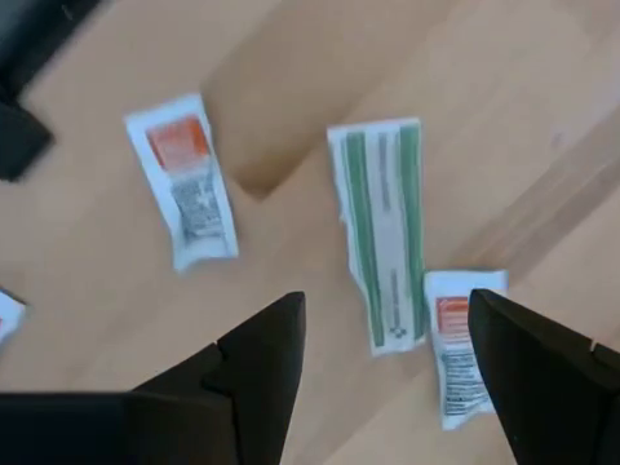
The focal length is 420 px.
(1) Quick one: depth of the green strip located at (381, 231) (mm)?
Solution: 161 mm
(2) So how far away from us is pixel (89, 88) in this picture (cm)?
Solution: 16.2 cm
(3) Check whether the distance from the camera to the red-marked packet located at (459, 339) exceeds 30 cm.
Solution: no
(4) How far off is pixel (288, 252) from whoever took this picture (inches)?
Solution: 6.5 in
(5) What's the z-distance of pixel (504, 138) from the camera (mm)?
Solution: 153 mm
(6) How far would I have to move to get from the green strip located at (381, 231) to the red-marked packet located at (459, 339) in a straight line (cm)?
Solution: 5.4 cm
